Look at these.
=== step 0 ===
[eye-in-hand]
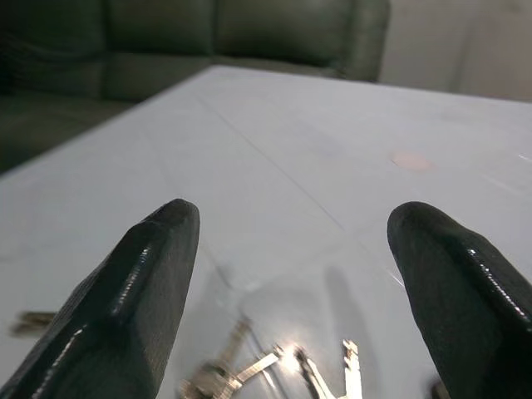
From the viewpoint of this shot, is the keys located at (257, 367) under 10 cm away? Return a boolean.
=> False
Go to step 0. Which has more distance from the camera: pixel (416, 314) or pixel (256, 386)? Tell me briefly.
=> Pixel (256, 386) is farther.
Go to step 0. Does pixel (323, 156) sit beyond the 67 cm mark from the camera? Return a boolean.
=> False
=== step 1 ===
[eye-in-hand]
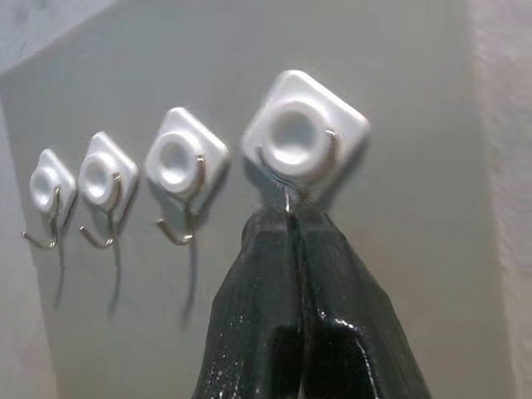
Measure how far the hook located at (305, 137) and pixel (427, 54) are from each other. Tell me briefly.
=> Somewhere around 4.6 cm.
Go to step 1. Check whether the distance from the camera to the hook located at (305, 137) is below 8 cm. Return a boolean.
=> False
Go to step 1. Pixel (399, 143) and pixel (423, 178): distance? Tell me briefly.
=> Straight line: 1.4 cm.
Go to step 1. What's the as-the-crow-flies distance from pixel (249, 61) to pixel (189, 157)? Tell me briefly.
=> approx 4.9 cm
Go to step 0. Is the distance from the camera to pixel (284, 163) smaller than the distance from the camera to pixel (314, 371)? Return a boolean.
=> False
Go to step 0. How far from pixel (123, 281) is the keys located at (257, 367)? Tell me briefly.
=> Best guess: 12.9 cm.
